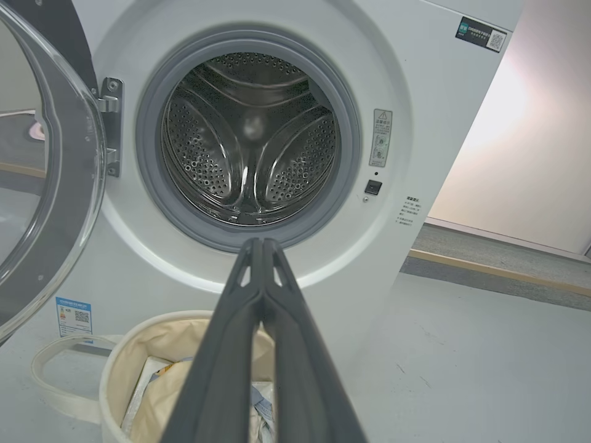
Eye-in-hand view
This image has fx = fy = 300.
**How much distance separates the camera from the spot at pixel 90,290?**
52.8 cm

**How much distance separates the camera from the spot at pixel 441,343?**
98.8 cm

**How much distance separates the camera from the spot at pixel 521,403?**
85.1 cm

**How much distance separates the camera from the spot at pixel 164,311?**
55.8 cm

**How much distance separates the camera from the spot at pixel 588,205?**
151.5 cm

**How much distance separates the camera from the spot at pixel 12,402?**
48.7 cm

